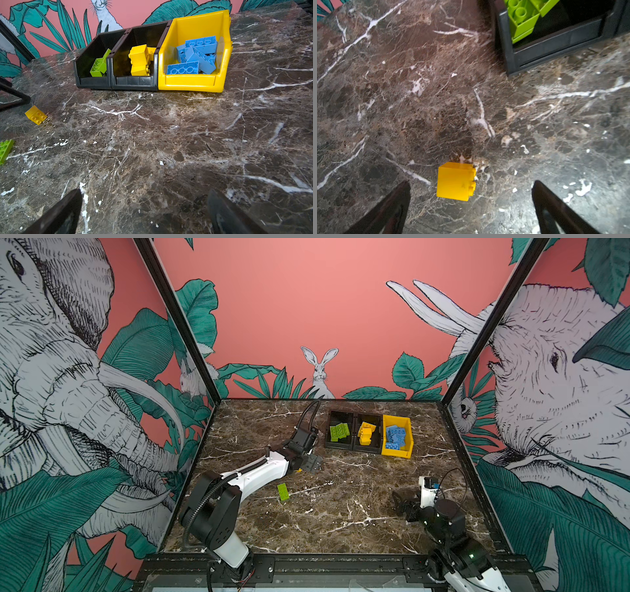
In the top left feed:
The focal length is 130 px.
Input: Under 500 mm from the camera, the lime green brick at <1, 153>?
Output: yes
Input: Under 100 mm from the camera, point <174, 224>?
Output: no
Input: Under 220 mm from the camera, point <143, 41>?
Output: no
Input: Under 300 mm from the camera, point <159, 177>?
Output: yes
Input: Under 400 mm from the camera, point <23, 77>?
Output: no
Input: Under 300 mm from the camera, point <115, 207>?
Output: yes
